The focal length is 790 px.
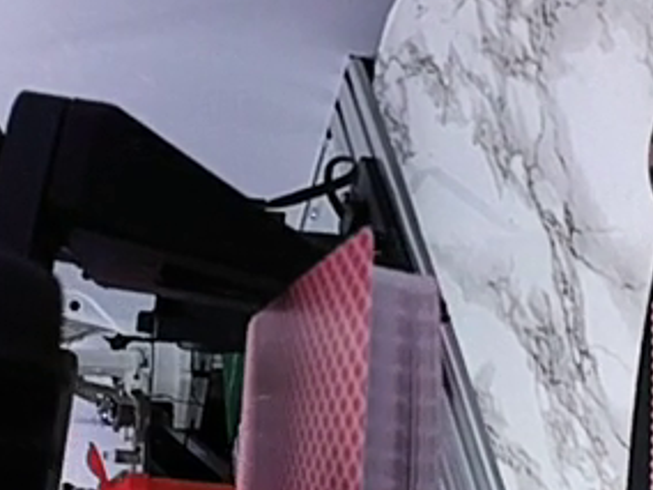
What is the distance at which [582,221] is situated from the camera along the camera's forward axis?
0.953 ft

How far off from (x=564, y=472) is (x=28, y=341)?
27.3 cm

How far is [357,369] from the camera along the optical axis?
3.82 inches

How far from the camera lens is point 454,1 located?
0.433 meters

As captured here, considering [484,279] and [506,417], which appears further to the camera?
[484,279]

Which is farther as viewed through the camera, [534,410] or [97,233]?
[534,410]

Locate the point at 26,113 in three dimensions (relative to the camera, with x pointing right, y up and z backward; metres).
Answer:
(-0.049, 0.021, -0.121)

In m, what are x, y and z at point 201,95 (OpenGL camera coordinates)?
(-0.105, 0.124, -0.648)

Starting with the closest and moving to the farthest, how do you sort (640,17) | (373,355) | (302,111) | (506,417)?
(373,355) → (640,17) → (506,417) → (302,111)

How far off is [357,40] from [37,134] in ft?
1.754

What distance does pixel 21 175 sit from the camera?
0.118 metres

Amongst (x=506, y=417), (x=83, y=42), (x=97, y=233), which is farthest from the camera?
(x=83, y=42)

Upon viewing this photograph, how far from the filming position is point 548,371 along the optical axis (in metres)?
0.304

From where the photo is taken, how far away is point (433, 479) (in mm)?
104

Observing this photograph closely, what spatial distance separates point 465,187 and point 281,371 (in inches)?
10.85

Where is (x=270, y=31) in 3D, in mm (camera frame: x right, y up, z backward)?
(-45, 169, -615)

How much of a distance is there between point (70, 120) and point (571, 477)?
0.231m

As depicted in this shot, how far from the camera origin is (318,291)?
4.65 inches

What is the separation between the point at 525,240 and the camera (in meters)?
0.333

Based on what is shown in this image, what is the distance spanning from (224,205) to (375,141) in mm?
423

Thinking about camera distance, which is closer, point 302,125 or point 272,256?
point 272,256

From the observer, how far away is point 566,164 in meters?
0.305

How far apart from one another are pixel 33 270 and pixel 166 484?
2.448 feet
